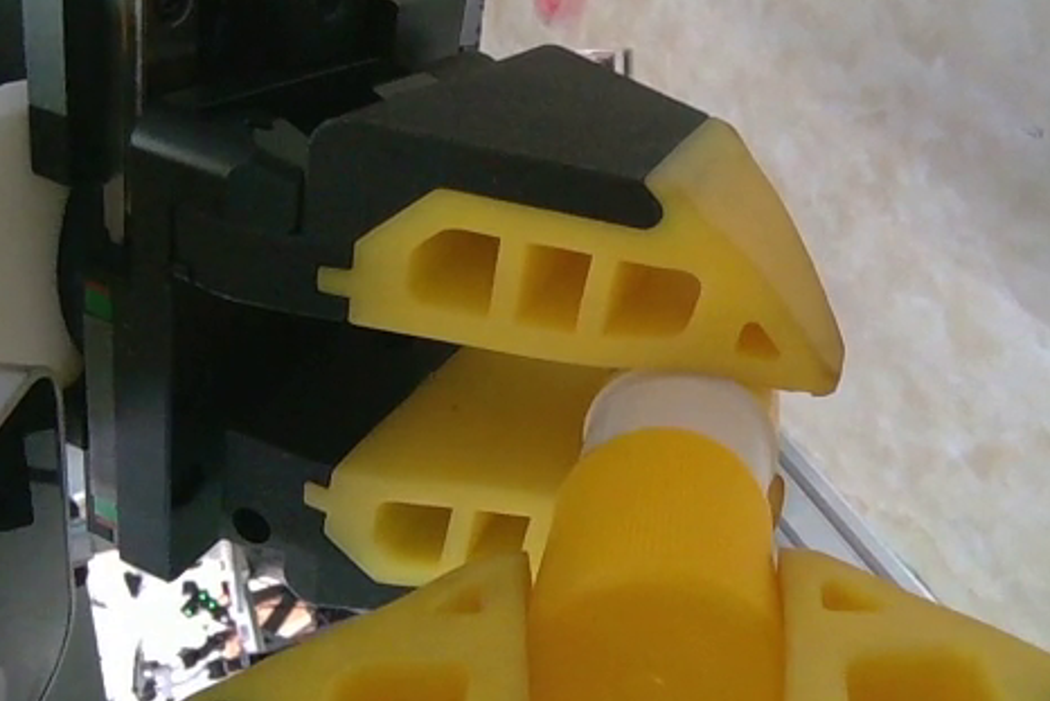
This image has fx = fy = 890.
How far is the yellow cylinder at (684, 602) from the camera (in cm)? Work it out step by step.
Real span ≈ 2.2 cm
Endpoints: (531, 611), (778, 597)
Apparent span = sqrt((778 - 531)^2 + (611 - 597)^2) = 247 px
Distance = focal length * real span / apparent span = 890 * 2.2 / 247 = 7.9 cm
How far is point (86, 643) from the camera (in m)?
0.92
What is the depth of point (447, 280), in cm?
10.7
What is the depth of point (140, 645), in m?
3.18
